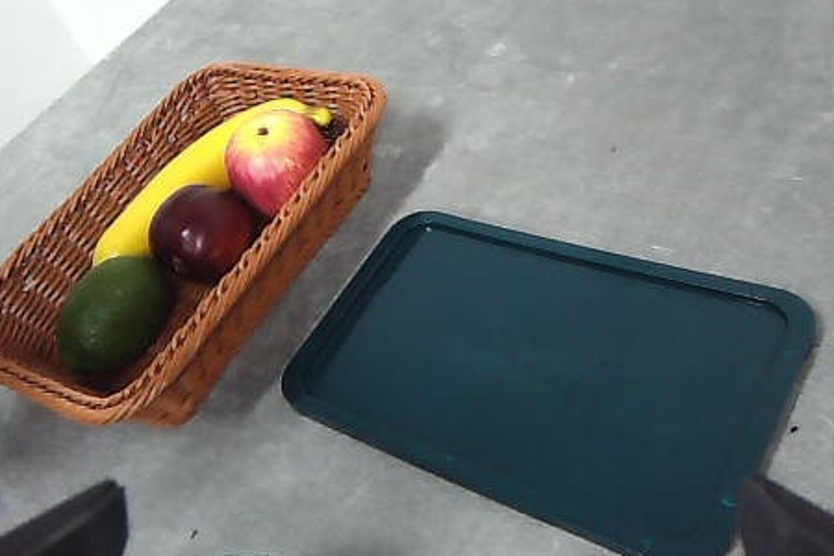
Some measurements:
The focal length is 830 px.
If every pixel's x is replaced by image width minus x, does the avocado then sit to the left or right of the red apple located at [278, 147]?
right
Reading the picture like a line of English text, which of the avocado or the red apple would you reach last?
the red apple
